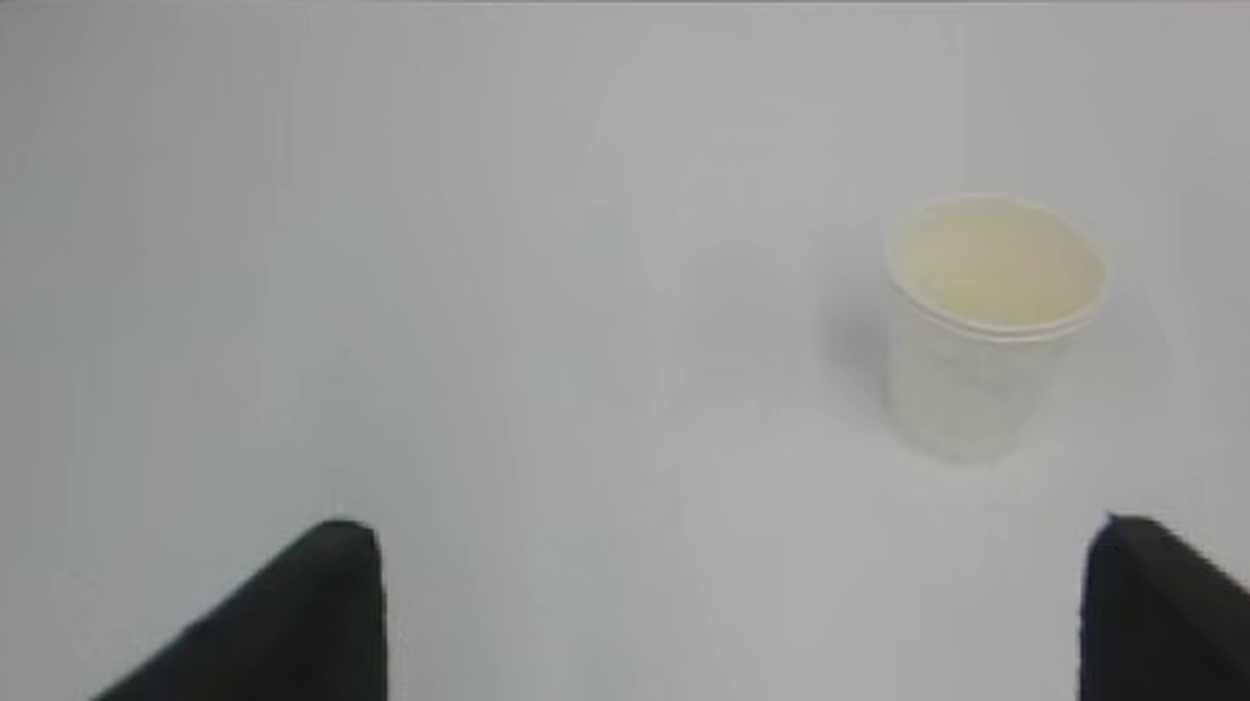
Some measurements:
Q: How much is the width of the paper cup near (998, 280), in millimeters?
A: Close to 68 mm.
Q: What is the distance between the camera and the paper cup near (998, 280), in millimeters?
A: Approximately 502 mm.
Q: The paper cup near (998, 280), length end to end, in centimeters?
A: 9.8 cm end to end.
